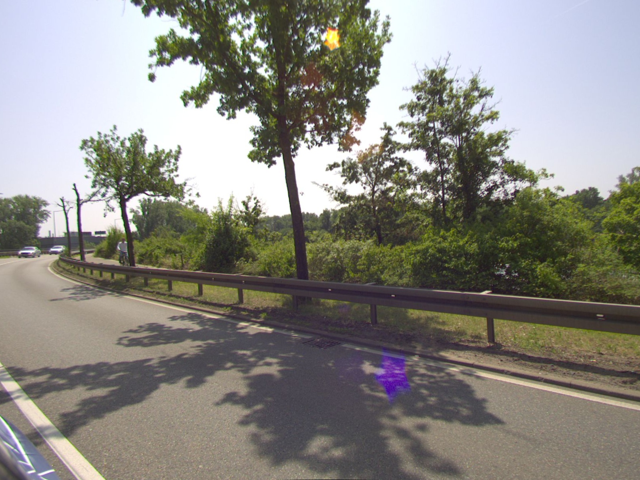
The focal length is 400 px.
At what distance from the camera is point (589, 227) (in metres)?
8.42

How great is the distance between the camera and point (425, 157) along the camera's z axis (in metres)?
13.5

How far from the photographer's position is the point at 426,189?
1243cm

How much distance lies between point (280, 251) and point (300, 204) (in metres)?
8.80

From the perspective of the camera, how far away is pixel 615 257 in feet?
26.6

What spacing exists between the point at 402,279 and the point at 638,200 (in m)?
6.22

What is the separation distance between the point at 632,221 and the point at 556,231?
1.57 m

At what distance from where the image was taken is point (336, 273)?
12355mm

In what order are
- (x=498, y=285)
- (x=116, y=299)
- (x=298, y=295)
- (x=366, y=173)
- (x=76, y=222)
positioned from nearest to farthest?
1. (x=298, y=295)
2. (x=498, y=285)
3. (x=116, y=299)
4. (x=366, y=173)
5. (x=76, y=222)

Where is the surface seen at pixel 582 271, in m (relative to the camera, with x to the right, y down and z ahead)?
(5.72, 0.67, 8.54)

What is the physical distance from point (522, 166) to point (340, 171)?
11016 mm

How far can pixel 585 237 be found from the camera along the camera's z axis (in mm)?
8469

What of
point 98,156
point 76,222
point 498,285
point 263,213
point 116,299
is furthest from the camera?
point 76,222

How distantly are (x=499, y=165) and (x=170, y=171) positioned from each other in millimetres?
14198

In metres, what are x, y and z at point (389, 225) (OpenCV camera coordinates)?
(3.31, -0.65, 18.91)

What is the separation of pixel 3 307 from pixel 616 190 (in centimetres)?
1639

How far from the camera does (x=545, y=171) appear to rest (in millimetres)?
11106

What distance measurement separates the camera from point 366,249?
12.8 meters

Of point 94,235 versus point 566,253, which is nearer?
point 566,253

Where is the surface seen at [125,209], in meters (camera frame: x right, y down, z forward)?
(-8.19, -1.24, 17.01)

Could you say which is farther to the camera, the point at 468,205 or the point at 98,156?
the point at 98,156

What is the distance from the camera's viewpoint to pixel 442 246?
9.94m

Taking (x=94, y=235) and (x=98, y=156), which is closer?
(x=98, y=156)
